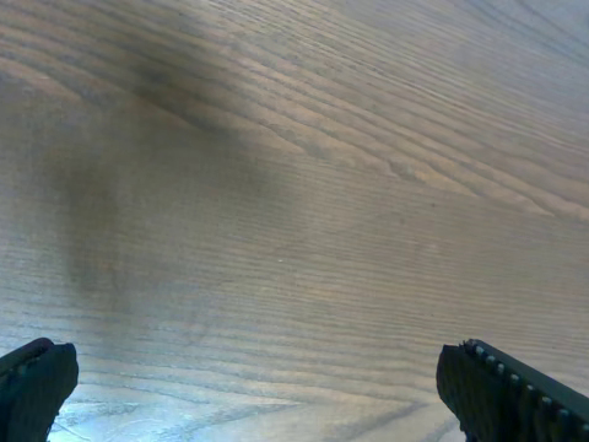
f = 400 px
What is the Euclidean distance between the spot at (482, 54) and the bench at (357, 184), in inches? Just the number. 8.6
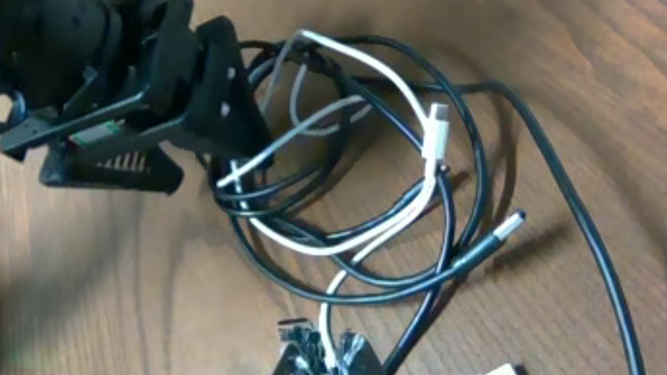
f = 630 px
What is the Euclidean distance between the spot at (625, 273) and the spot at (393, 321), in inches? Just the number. 3.7
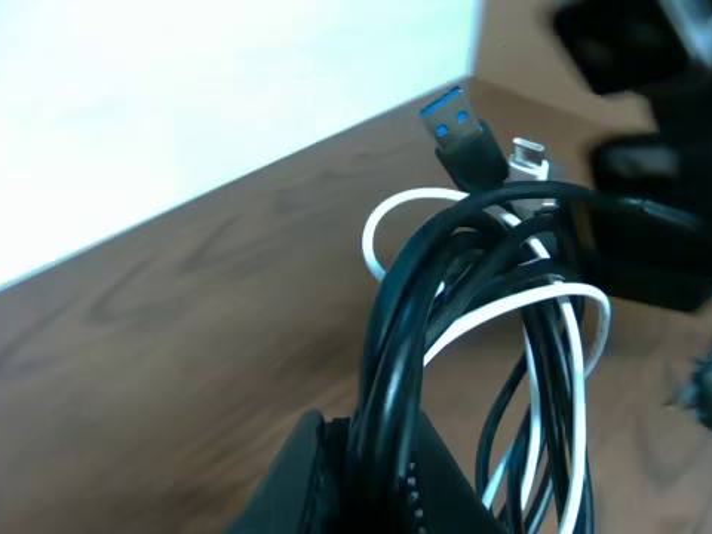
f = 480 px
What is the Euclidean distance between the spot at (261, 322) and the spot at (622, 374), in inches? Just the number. 13.5
